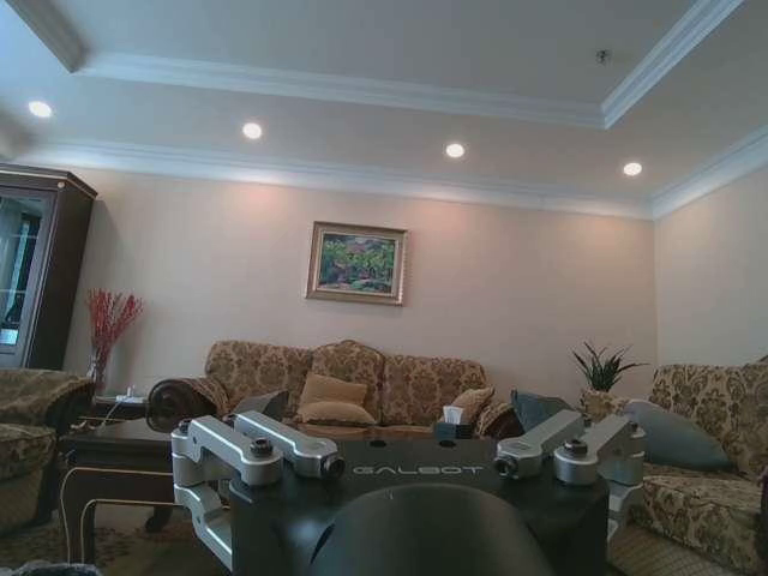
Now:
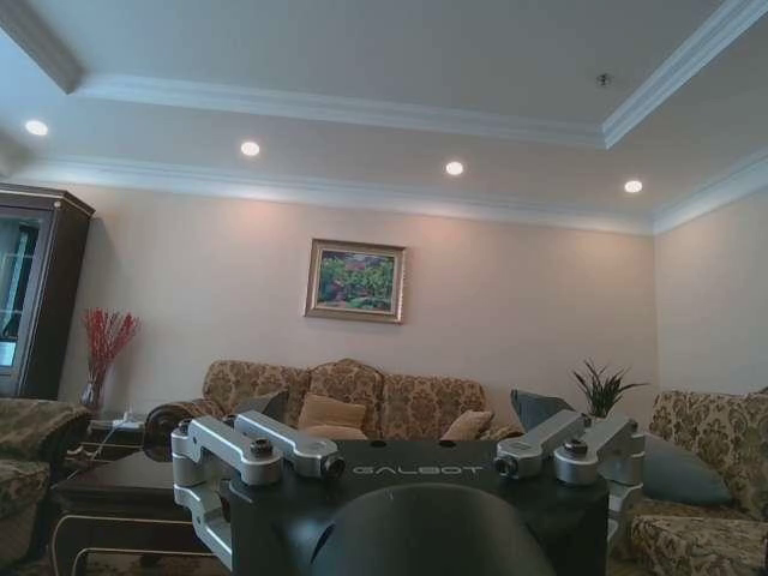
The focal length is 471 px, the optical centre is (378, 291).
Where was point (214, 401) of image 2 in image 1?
[216, 380]
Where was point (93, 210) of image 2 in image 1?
[95, 192]
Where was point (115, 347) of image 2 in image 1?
[118, 327]
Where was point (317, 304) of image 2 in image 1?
[318, 286]
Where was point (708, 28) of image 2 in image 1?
[707, 0]
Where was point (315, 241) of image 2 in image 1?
[316, 224]
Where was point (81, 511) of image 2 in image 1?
[88, 464]
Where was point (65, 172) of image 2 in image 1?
[67, 155]
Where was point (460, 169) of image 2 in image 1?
[461, 151]
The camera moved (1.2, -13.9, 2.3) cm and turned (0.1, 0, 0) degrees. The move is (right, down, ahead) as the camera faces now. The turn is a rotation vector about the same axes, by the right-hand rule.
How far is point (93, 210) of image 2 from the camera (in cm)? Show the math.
Match in image 1: (95, 192)
Lens distortion: small
Corrected for the turn = (95, 192) rotated by (-0.1, 0, 0) degrees = (95, 193)
Parallax in y = 193 − 210 = -17 px
Pixels from centre = 193 − 291 = -98 px
Depth = (focal length × move down − pixels from centre × move ahead) ÷ parallax = (471 × (-13.9) − (-98) × 2.3) ÷ (-17) = (-6546.9 − (-225.4)) ÷ (-17) = -6321.5 ÷ (-17) = 371.9 cm
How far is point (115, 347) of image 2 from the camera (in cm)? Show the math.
Match in image 1: (118, 327)
Lens distortion: small
Corrected for the turn = (118, 327) rotated by (-0.1, 0, 0) degrees = (118, 328)
Parallax in y = 328 − 347 = -19 px
Pixels from centre = 328 − 291 = 37 px
Depth = (focal length × move down − pixels from centre × move ahead) ÷ parallax = (471 × (-13.9) − 37 × 2.3) ÷ (-19) = (-6546.9 − 85.1) ÷ (-19) = -6632 ÷ (-19) = 349.1 cm
